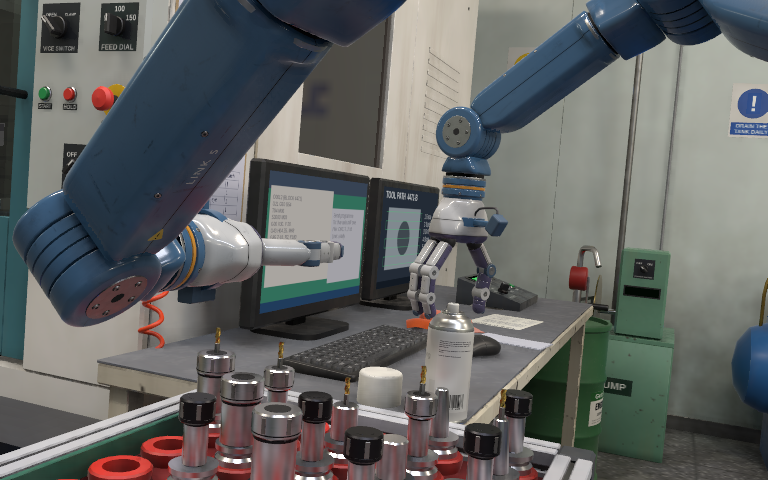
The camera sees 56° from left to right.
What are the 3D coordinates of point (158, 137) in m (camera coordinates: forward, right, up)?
(0.393, -0.122, 0.056)

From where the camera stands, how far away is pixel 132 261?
0.445 metres

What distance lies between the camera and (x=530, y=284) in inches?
153.83

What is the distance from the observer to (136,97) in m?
0.398

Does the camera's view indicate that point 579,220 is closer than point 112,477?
No

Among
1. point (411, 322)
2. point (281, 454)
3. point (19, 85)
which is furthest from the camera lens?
point (411, 322)

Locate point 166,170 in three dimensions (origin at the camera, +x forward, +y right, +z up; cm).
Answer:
(39.6, -11.9, 3.8)

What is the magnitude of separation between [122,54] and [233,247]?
859mm

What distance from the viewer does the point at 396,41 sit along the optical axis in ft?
7.668

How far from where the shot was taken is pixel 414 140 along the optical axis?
2581 mm

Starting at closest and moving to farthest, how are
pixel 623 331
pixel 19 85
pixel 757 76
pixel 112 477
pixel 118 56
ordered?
pixel 112 477 < pixel 118 56 < pixel 19 85 < pixel 623 331 < pixel 757 76

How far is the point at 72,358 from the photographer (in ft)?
4.571

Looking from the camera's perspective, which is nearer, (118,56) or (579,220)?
(118,56)

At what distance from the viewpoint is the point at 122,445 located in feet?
2.479

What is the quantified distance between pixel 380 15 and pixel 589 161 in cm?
358.9

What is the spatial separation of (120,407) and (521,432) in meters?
0.701

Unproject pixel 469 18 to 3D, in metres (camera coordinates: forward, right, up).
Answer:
(3.061, 0.361, 0.935)

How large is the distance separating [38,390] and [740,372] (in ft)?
9.355

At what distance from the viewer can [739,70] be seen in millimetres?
3513

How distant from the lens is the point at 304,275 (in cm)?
151.6

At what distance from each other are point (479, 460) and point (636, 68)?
10.602ft

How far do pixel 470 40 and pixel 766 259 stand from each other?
5.863 feet
